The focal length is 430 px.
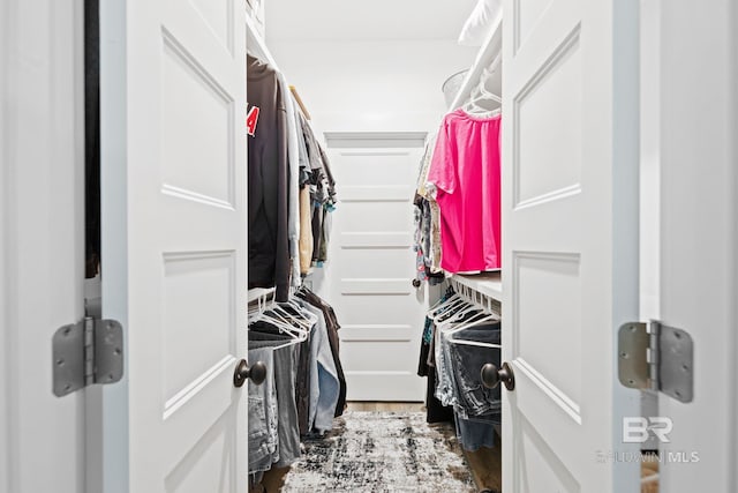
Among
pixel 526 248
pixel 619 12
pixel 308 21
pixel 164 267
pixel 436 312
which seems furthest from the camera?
pixel 308 21

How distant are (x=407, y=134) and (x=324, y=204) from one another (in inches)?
37.4

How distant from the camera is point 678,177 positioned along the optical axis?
50 centimetres

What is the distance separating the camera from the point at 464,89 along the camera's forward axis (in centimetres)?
203

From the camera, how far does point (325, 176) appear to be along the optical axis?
245 centimetres

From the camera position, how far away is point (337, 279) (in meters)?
3.34

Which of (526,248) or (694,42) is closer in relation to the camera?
(694,42)

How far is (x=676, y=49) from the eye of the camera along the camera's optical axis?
1.66ft

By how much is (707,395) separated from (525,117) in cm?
70

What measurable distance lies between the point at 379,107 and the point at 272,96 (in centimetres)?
190

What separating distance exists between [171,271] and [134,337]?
144 mm

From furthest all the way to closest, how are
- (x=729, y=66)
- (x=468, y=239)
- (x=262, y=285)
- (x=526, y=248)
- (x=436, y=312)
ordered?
(x=436, y=312) > (x=468, y=239) > (x=262, y=285) > (x=526, y=248) > (x=729, y=66)

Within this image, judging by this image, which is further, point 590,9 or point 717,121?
point 590,9

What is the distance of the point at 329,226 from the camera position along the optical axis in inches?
120

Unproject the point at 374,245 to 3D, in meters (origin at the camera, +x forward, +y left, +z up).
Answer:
(3.33, -0.04, 0.01)

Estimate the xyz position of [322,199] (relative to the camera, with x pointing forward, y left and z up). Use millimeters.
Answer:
(2350, 253, 256)

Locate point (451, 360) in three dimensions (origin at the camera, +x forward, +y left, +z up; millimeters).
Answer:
(1688, -321, -445)

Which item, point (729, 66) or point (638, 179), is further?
point (638, 179)

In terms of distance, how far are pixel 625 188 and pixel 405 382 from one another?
9.64 feet

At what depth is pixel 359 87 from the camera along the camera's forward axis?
3250 millimetres

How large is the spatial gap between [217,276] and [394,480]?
1.59 meters

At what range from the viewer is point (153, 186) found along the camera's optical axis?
64cm

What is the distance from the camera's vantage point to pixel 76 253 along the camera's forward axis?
579 millimetres
